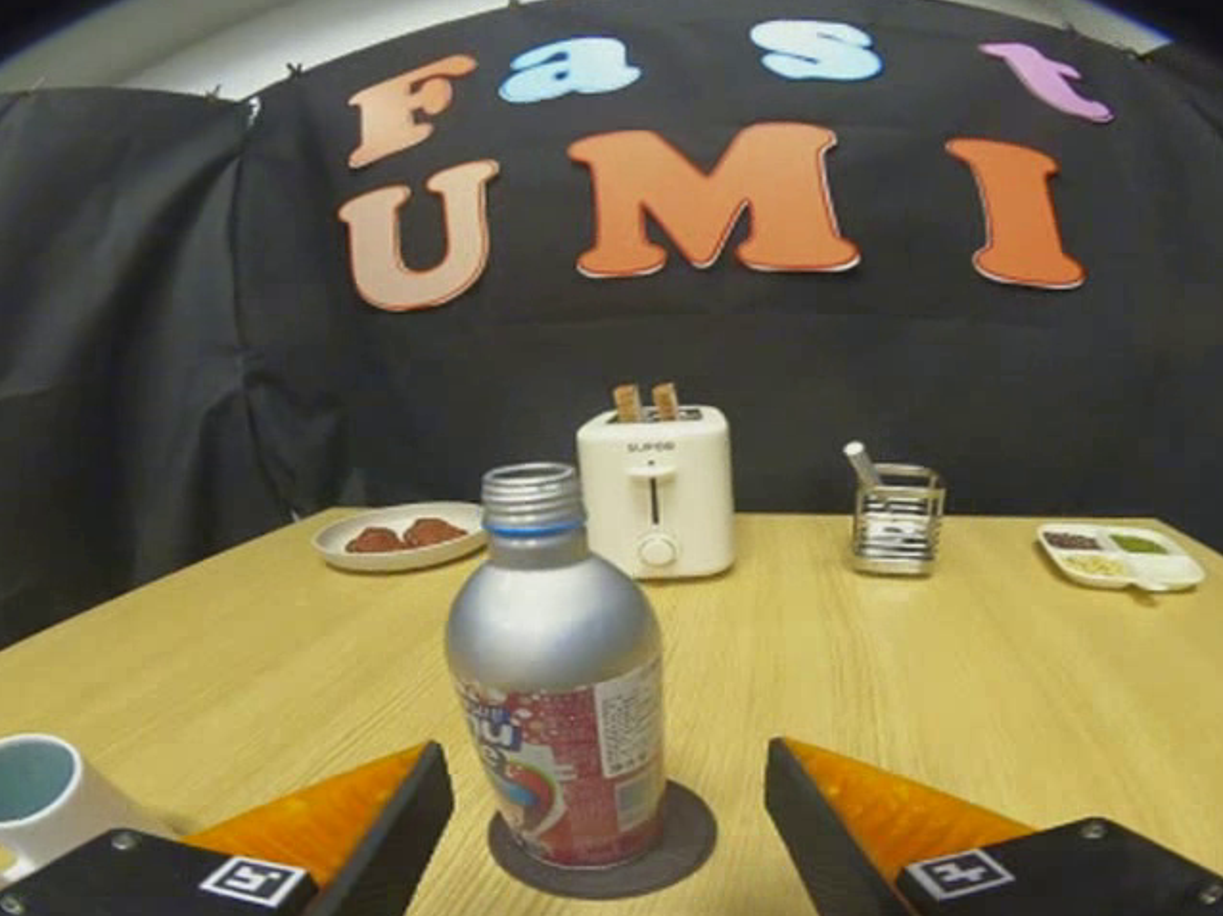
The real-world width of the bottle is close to 70 mm.
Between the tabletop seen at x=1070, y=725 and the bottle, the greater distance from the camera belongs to the tabletop.
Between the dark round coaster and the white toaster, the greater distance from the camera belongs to the white toaster.
